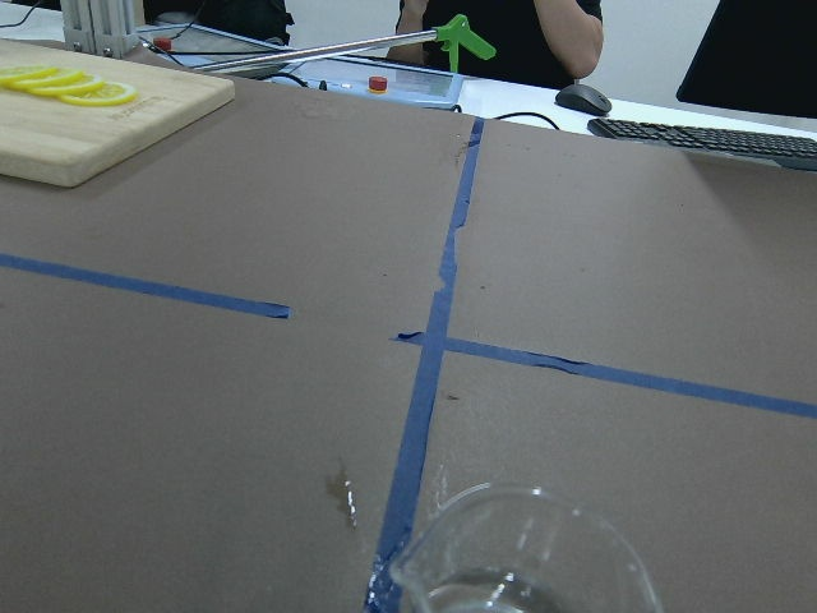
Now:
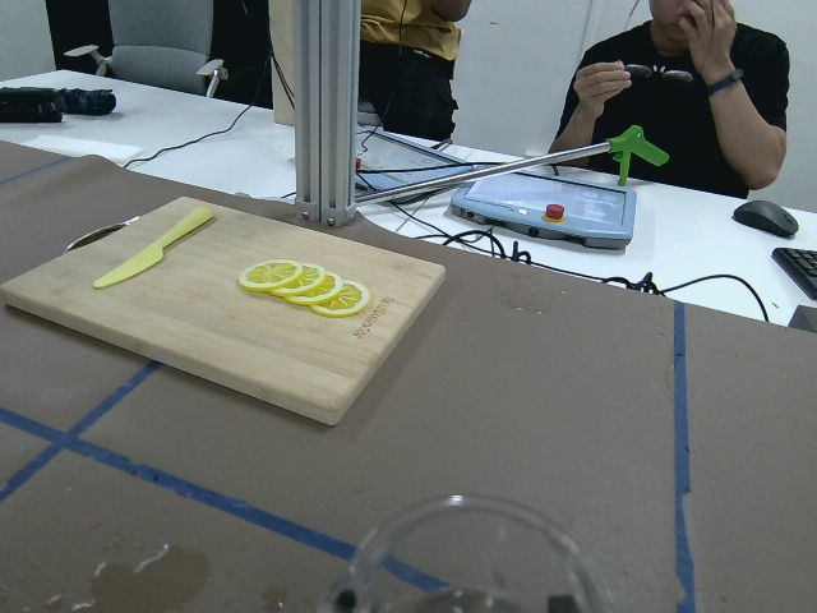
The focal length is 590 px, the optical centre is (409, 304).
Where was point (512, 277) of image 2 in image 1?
[311, 98]
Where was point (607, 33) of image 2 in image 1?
out of view
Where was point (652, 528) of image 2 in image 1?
[420, 247]
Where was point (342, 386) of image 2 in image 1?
[82, 148]
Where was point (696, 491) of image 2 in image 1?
[470, 225]
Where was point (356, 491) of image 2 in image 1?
[87, 230]
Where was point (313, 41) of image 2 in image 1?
out of view
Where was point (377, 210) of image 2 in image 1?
hidden
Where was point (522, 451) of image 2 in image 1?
[293, 203]
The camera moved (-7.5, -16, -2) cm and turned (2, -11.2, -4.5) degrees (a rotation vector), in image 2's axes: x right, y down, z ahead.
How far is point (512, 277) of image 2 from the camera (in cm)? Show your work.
Same point in image 1: (311, 98)
Lens distortion: small
Without the rotation = (311, 98) rotated by (-2, 11.2, 4.5) degrees = (443, 120)
Disparity in y = 120 - 277 = -157 px
Pixels from centre = 120 - 304 = -184 px
Depth = (focal length * move down - pixels from centre * move ahead) / disparity = (590 * (-16) - (-184) * (-2)) / (-157) = (-9440 - 368) / (-157) = -9808 / (-157) = 62.5 cm
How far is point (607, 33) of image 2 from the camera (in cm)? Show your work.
Same point in image 1: out of view, so can't triangulate
Estimated depth: about 220.1 cm
